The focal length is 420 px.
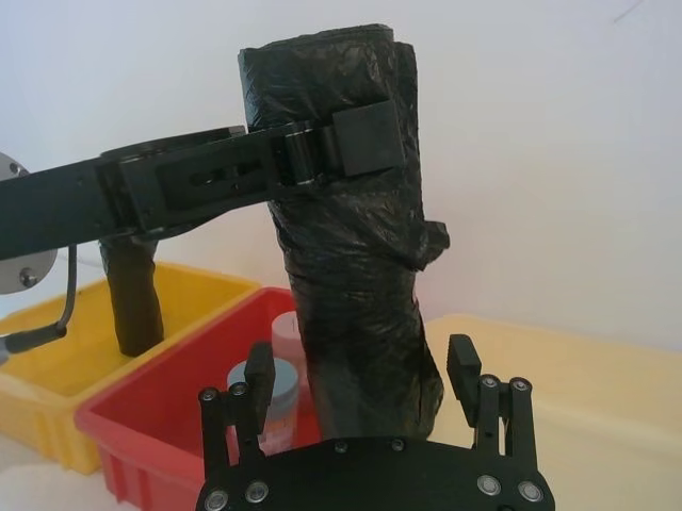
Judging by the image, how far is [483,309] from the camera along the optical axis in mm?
440

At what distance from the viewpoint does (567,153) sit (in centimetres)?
35.5

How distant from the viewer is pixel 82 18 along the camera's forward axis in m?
0.529

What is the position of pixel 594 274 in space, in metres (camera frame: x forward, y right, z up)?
(0.384, 0.236, -0.017)

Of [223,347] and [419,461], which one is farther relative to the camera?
[223,347]

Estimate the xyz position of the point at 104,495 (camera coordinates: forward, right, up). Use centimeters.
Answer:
(29.7, -16.7, -17.1)

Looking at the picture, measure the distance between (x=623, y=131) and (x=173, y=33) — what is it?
0.471m

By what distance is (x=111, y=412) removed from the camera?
0.970 ft

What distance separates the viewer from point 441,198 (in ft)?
1.371

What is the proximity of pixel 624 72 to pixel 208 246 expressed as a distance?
19.08 inches

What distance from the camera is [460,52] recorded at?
14.18 inches

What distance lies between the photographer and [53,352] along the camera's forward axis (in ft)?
1.454

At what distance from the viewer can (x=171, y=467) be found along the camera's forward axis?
0.242 meters

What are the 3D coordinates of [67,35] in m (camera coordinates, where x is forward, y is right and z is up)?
(0.552, -0.359, 0.293)

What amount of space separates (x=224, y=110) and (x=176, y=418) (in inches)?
13.27

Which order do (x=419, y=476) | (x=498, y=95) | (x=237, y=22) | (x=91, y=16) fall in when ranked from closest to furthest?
(x=419, y=476), (x=498, y=95), (x=237, y=22), (x=91, y=16)

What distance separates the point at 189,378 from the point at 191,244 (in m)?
0.259

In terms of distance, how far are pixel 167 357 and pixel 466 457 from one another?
0.957 ft

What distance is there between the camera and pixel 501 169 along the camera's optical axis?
0.384m

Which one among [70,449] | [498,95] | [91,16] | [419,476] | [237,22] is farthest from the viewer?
[91,16]

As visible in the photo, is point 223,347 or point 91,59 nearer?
point 223,347

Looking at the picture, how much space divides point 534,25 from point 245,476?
37.3 centimetres

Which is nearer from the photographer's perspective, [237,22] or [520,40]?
[520,40]
